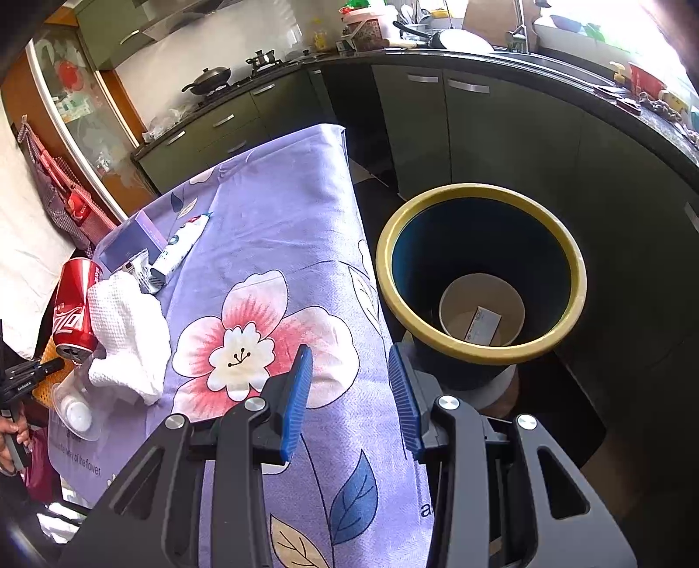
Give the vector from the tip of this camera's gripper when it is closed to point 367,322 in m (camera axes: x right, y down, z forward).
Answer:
(0.014, -0.011, 0.075)

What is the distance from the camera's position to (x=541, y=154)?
405 millimetres

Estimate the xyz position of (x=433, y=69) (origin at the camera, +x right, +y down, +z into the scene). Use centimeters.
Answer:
(23.6, -59.8, 52.3)

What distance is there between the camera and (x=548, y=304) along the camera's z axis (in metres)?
0.260

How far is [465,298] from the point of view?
388 millimetres

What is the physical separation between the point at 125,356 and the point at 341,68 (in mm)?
1346

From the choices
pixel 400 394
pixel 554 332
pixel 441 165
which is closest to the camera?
pixel 400 394

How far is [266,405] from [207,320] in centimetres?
18.3

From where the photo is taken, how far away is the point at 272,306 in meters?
0.216

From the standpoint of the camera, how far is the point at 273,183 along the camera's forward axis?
34.2 cm

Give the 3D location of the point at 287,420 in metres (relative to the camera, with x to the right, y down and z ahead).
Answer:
(-0.018, 0.040, 0.074)

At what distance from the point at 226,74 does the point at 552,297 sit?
214.4 cm

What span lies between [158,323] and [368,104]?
117.1cm

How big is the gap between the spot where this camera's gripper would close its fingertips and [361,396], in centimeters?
4.5

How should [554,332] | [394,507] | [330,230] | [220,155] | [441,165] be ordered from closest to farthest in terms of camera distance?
1. [394,507]
2. [554,332]
3. [330,230]
4. [441,165]
5. [220,155]

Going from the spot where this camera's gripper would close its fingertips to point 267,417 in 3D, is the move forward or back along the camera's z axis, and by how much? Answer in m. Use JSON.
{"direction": "back", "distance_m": 0.054}

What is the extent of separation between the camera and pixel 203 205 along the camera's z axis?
15.02 inches

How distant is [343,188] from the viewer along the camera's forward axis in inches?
11.74

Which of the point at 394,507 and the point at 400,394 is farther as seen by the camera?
the point at 394,507

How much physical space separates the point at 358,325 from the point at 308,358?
87mm

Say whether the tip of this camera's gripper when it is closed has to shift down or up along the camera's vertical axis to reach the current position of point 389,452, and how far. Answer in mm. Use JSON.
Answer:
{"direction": "down", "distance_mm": 67}

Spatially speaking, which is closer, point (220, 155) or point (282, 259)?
point (282, 259)

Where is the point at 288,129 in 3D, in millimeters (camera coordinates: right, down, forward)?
(-401, -1099, 1604)

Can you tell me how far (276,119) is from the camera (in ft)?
4.960

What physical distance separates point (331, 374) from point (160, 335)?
17.6 cm

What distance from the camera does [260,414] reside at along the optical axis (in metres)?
0.073

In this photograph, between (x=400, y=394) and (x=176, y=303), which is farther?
(x=176, y=303)
